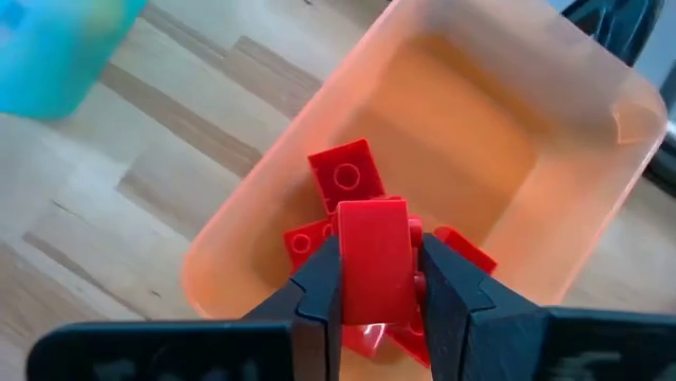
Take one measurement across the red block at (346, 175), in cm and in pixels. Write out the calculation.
Real span ≈ 3.1 cm
Edges: (317, 185), (375, 166)
Span in pixels = √((375 - 317)² + (185 - 166)²) = 61 px
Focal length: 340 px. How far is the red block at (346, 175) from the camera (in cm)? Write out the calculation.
Depth = focal length × real span / span in pixels = 340 × 3.1 / 61 = 17.3 cm
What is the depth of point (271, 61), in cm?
20.4
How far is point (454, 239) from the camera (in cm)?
17.6
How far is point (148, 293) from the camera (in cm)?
18.4
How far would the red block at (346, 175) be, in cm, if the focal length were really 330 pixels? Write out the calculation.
Depth = focal length × real span / span in pixels = 330 × 3.1 / 61 = 16.8 cm
